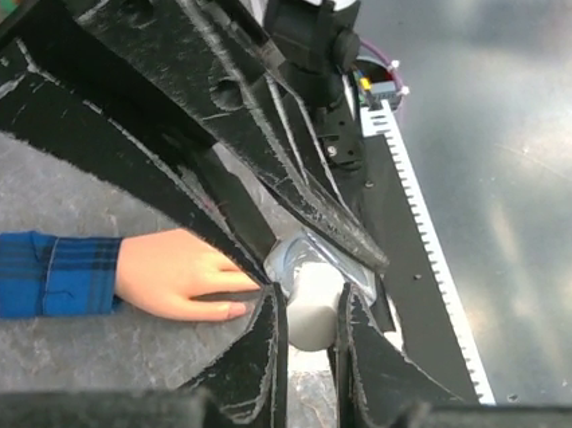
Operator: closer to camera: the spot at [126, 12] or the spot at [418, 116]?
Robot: The spot at [126, 12].
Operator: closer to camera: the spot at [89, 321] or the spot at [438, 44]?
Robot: The spot at [89, 321].
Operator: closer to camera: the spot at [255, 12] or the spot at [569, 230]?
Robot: The spot at [569, 230].
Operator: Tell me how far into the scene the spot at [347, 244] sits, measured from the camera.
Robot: 17.3 cm.
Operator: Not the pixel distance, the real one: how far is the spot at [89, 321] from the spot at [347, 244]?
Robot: 37.8 cm.
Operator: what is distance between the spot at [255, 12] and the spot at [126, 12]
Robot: 58.6 cm.
